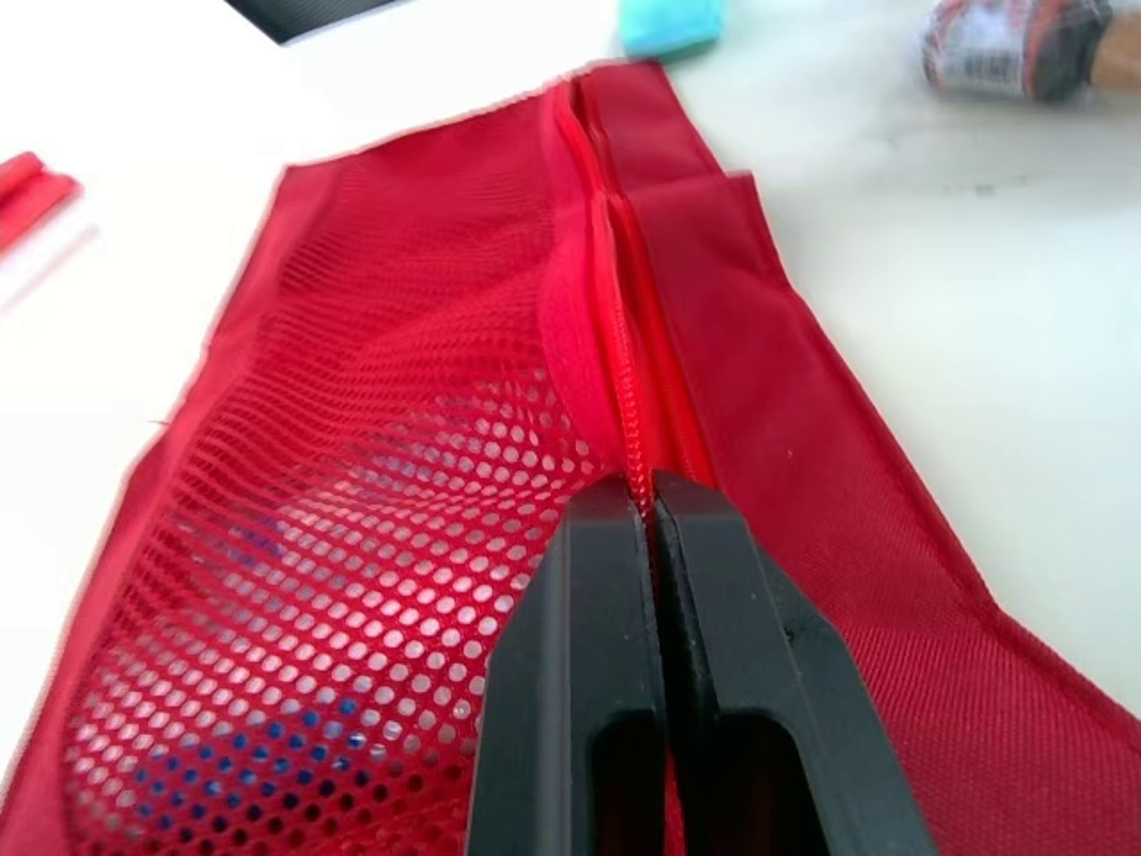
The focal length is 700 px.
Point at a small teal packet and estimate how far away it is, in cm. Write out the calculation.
Position in the image: (655, 27)
Opposite edges: (619, 28), (721, 28)
Size in the image = 721 - 619 = 102 px
Actual size ≈ 4.3 cm
Distance from the camera = focal length · actual size / size in the image = 700 · 4.3 / 102 = 29.5 cm
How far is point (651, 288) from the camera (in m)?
0.157
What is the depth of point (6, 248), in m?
0.395
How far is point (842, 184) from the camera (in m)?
0.196
